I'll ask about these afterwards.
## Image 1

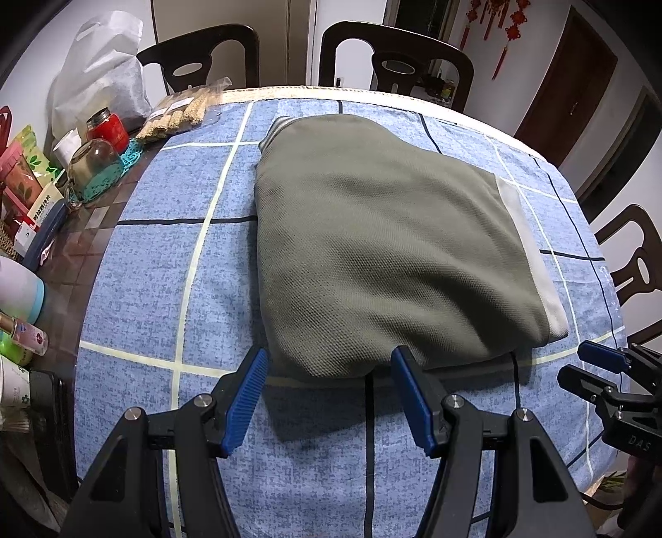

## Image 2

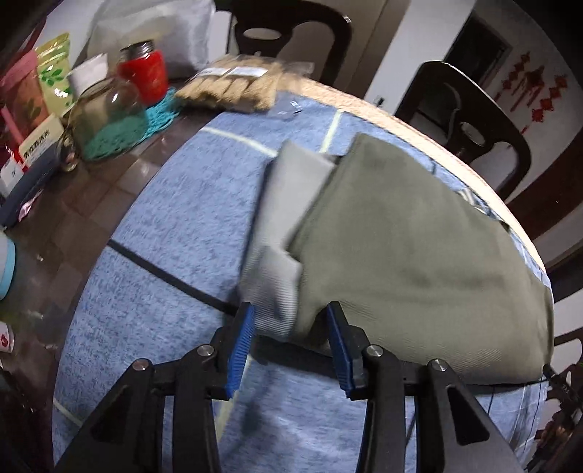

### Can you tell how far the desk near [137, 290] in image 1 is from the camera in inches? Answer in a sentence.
From where the picture was taken, the desk near [137, 290] in image 1 is about 8.0 inches away.

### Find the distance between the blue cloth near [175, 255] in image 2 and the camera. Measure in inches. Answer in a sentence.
The picture puts the blue cloth near [175, 255] in image 2 at a depth of 6.0 inches.

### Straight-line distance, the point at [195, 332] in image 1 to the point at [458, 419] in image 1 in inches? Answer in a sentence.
A string stretched from the point at [195, 332] in image 1 to the point at [458, 419] in image 1 would measure 8.0 inches.

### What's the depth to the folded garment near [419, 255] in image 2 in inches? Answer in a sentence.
The camera's distance to the folded garment near [419, 255] in image 2 comes out to 6.0 inches.

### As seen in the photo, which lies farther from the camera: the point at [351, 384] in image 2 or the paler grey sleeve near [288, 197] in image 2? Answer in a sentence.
Of the two, the point at [351, 384] in image 2 and the paler grey sleeve near [288, 197] in image 2, the farther is the paler grey sleeve near [288, 197] in image 2.

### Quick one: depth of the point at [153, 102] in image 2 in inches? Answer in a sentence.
The camera is separated from the point at [153, 102] in image 2 by 8.9 inches.

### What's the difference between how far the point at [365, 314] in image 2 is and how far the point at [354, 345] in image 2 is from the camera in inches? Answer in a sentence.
The depth of the point at [365, 314] in image 2 exceeds that of the point at [354, 345] in image 2 by 1.7 inches.

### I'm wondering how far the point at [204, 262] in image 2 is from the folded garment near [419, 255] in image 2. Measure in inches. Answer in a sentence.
The actual distance between the folded garment near [419, 255] in image 2 and the point at [204, 262] in image 2 is close to 6.5 inches.

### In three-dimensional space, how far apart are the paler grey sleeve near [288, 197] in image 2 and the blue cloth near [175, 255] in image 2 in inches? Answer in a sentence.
The distance from the paler grey sleeve near [288, 197] in image 2 to the blue cloth near [175, 255] in image 2 is 3.8 inches.

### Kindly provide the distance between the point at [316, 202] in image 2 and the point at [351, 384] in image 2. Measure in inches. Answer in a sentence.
The point at [316, 202] in image 2 and the point at [351, 384] in image 2 are 5.1 inches apart.

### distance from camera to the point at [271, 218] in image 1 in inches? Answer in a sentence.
The camera is separated from the point at [271, 218] in image 1 by 6.4 inches.

